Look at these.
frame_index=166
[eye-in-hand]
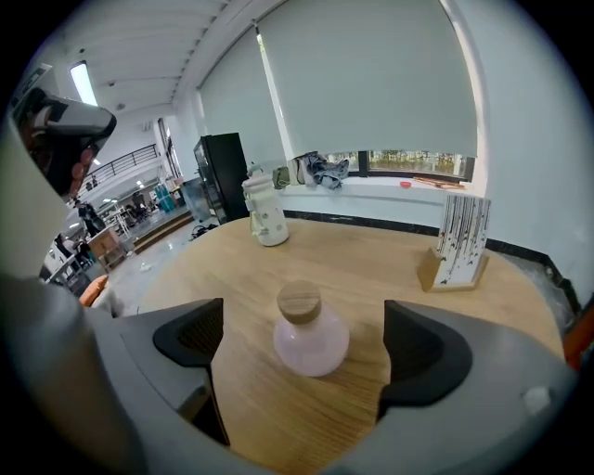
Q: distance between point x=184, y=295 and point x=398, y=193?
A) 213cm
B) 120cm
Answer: B)
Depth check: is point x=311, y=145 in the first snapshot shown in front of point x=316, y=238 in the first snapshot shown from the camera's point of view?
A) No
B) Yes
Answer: A)
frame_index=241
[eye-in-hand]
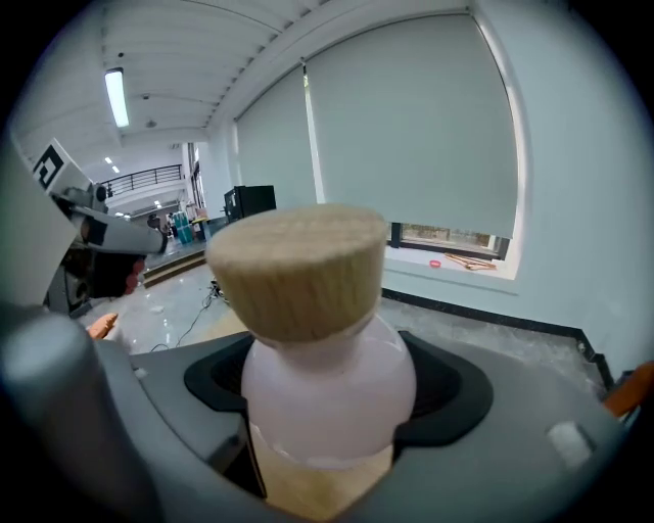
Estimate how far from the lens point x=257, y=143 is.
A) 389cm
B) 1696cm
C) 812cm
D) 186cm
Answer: D)
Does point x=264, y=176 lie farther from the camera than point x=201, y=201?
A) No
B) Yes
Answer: A)
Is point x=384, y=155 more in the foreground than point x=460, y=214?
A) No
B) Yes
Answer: A)
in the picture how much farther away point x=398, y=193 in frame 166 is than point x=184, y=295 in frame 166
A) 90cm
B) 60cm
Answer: B)
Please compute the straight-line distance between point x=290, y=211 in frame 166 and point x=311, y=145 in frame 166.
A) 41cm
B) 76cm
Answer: B)
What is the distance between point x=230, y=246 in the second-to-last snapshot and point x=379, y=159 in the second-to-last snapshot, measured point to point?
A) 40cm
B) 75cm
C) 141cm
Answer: C)
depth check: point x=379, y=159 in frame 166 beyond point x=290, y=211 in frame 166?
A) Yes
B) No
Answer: B)
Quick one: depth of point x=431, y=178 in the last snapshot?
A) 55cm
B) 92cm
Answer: B)
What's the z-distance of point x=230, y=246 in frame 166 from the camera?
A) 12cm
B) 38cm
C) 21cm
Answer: B)
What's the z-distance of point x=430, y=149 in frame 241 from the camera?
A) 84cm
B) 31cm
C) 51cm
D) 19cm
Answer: A)
